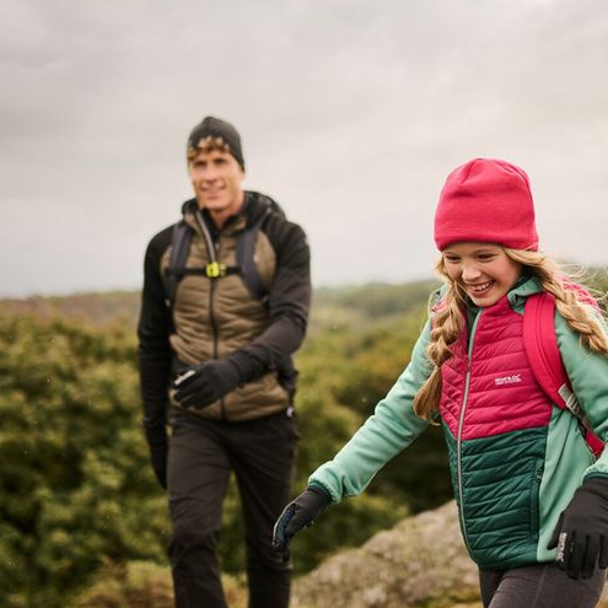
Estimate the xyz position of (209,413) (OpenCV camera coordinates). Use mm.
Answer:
(-515, 596, 4221)

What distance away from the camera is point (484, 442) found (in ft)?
8.51

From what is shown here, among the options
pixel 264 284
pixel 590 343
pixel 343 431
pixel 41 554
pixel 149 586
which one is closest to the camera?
pixel 590 343

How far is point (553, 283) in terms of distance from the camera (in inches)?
101

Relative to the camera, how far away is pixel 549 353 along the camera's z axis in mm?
2492

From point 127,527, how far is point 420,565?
13128 millimetres

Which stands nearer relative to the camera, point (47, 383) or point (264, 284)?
point (264, 284)

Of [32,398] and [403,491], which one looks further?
[403,491]

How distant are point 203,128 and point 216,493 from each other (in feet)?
6.69

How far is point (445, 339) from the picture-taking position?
276 cm

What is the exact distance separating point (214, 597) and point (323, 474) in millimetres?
1526

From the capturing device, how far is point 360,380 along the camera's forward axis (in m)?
36.0

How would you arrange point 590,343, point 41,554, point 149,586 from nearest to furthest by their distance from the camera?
point 590,343
point 149,586
point 41,554

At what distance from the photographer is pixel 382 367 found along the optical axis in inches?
1463

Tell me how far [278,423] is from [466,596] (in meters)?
3.54

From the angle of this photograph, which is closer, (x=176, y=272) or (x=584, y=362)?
(x=584, y=362)

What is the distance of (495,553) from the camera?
259 cm

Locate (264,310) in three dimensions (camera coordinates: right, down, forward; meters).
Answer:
(-0.22, 0.03, 4.29)

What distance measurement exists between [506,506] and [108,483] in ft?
60.1

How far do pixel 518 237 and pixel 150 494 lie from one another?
20.2 m

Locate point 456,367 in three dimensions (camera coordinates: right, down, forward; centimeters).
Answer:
(56, 23, 276)

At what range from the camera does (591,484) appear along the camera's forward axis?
7.31ft

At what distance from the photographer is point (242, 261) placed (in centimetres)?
426
